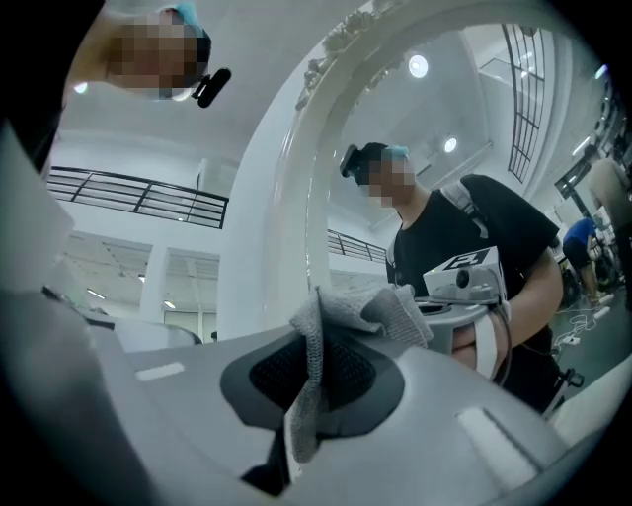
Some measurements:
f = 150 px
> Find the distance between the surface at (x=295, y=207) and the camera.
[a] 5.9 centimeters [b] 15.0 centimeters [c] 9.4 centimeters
b
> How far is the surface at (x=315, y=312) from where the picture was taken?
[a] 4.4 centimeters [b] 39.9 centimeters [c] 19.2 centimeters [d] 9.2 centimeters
d
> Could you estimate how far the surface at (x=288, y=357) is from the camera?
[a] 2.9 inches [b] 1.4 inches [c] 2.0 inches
a
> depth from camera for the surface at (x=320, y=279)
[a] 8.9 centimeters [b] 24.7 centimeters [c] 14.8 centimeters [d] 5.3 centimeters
c
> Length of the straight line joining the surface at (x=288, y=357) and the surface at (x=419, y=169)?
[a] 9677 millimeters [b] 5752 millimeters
b
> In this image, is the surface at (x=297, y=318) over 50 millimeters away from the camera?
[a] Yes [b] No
a
